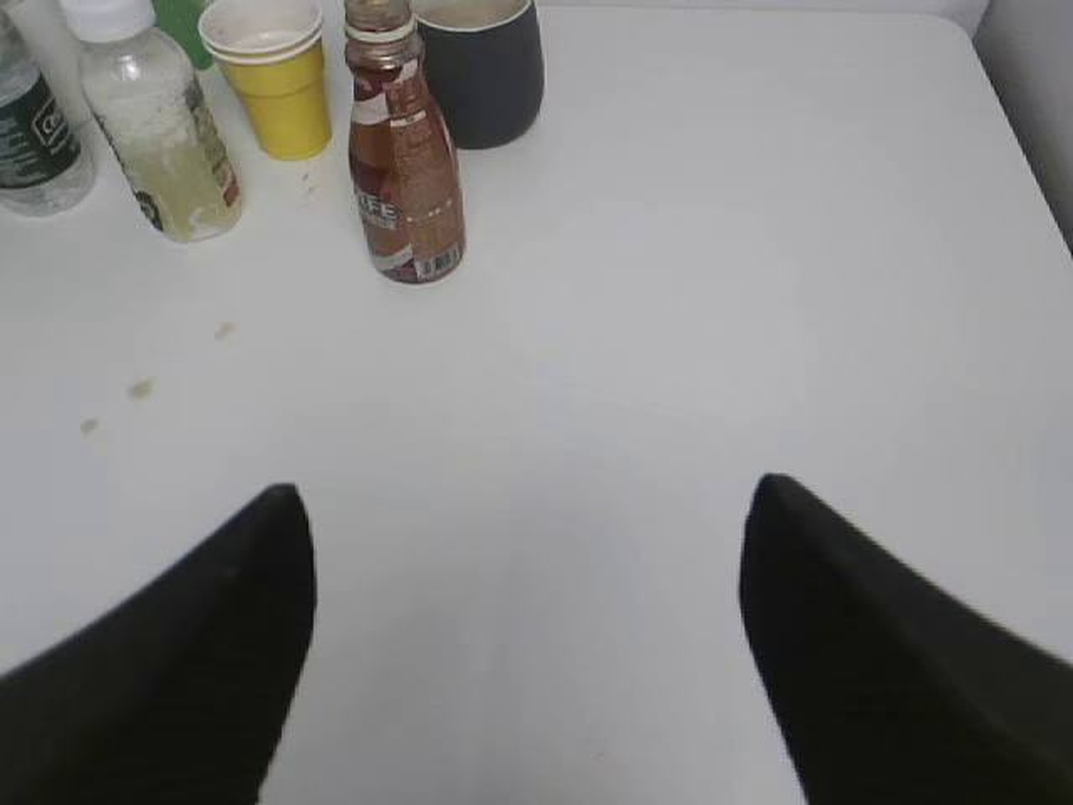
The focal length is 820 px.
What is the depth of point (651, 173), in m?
0.516
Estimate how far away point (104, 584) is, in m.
0.360
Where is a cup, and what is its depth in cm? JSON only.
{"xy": [277, 25], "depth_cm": 51.6}
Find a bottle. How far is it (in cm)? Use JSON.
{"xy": [139, 79], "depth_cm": 40.8}
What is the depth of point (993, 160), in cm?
51.7
